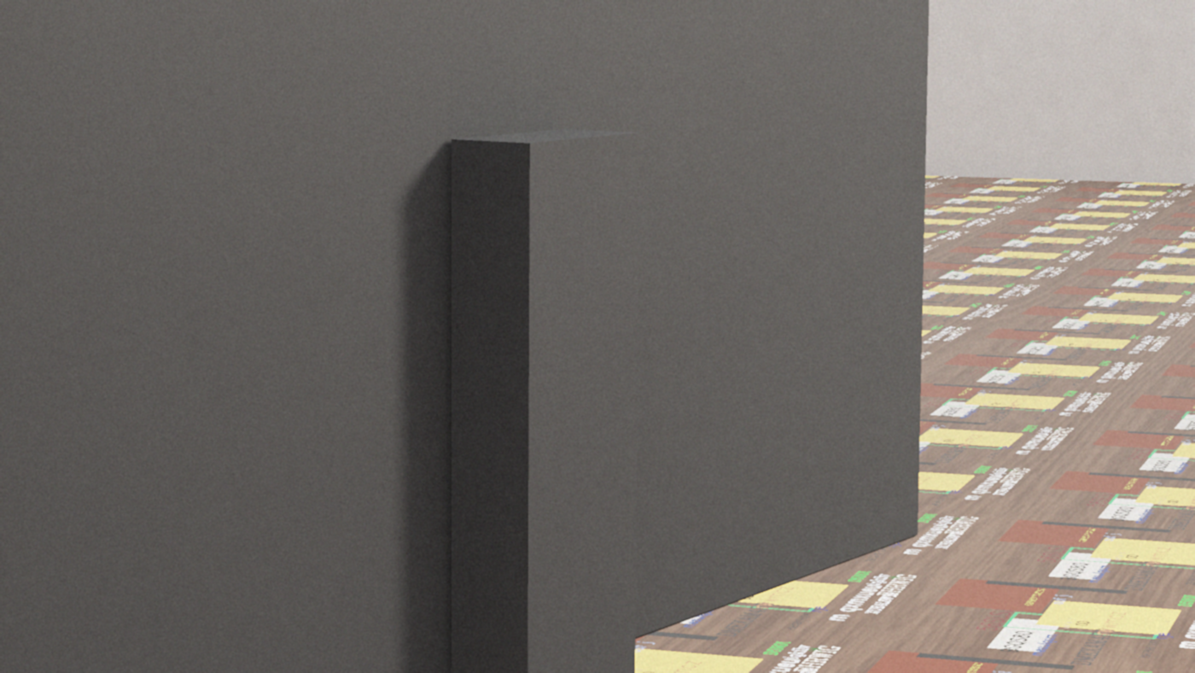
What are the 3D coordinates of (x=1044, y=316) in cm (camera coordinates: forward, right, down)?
(269.1, 40.1, -1.8)

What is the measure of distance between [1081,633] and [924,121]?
0.487 m

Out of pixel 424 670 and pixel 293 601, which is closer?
pixel 293 601

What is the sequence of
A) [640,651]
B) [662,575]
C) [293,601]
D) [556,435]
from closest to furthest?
[293,601] → [556,435] → [662,575] → [640,651]

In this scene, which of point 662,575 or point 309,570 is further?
point 662,575

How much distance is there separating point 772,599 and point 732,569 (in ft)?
1.914

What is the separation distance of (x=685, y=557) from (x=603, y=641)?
9.4 cm

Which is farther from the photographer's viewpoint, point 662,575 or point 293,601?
point 662,575

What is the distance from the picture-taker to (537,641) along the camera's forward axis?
2.642ft

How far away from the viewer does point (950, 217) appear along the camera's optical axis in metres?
3.651

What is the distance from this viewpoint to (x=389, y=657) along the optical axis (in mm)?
794

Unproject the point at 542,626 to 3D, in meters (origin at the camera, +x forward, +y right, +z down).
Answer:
(0.807, -0.015, 0.078)

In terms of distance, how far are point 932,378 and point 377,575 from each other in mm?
1549

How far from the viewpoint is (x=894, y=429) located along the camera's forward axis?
1.038 metres

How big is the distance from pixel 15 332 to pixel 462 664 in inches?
7.79

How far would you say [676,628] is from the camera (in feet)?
4.799

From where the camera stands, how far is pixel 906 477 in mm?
1049

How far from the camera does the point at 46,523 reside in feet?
2.221

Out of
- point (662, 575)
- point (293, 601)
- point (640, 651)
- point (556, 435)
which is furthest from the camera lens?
point (640, 651)

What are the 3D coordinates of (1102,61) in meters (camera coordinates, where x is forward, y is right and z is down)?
(4.200, 0.708, -0.386)

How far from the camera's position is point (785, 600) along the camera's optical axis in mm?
1525

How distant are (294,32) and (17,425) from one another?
0.131 meters

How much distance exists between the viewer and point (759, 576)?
964 millimetres
